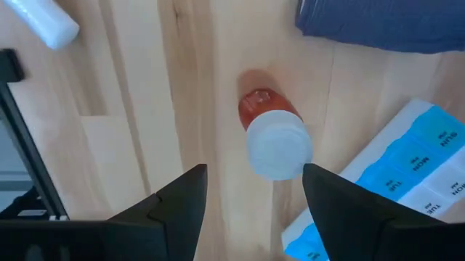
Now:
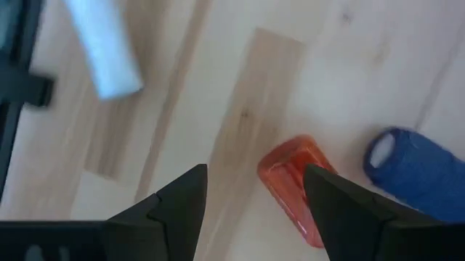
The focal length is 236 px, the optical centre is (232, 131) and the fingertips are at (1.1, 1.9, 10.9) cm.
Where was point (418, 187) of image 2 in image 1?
[336, 18]
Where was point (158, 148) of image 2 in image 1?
[123, 76]
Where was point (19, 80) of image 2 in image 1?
out of view
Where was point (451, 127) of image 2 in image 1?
out of view
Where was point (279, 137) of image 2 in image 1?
[215, 21]
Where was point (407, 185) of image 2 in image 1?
[327, 20]
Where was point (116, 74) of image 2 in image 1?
[50, 22]
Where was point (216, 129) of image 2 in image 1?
[160, 39]
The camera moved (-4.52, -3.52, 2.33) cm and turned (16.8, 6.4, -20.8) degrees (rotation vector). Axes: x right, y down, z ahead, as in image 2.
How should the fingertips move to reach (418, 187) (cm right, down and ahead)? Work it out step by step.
Match in image 1: (336, 18)
Lens distortion: small
With the camera's turn undone = (336, 18) rotated by (-16.8, -6.4, 20.8) degrees = (318, 130)
Parallax in x = 318 - 418 = -100 px
Pixels from centre = 318 - 232 = 86 px
Depth = (focal length * move right - pixels from centre * move ahead) / parallax = (236 * (-4.52) - 86 * 2.33) / (-100) = (-1066.72 - 200.38) / (-100) = -1267.1 / (-100) = 12.7 cm
Right of the camera = (x - centre x) * depth / focal length = (418 - 232) * 12.7 / 236 = 10.0 cm
Down from the camera = (y - centre y) * depth / focal length = (187 - 131) * 12.7 / 236 = 3.0 cm
From the fingertips = (right, down, depth) - fingertips = (10.0, 3.0, 12.7) - (1.1, 1.9, 10.9) = (8.9, 1.1, 1.8) cm
Between the fingers? no
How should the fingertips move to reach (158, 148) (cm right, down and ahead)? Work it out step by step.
Match in image 1: (123, 76)
Lens distortion: small
With the camera's turn undone = (123, 76) rotated by (-16.8, -6.4, 20.8) degrees = (111, 104)
Parallax in x = 111 - 158 = -47 px
Pixels from centre = 111 - 232 = -121 px
Depth = (focal length * move right - pixels from centre * move ahead) / parallax = (236 * (-4.52) - (-121) * 2.33) / (-47) = (-1066.72 - (-281.93)) / (-47) = -784.79 / (-47) = 16.7 cm
Right of the camera = (x - centre x) * depth / focal length = (158 - 232) * 16.7 / 236 = -5.2 cm
Down from the camera = (y - centre y) * depth / focal length = (148 - 131) * 16.7 / 236 = 1.2 cm
From the fingertips = (right, down, depth) - fingertips = (-5.2, 1.2, 16.7) - (1.1, 1.9, 10.9) = (-6.3, -0.7, 5.8) cm
Between the fingers? no
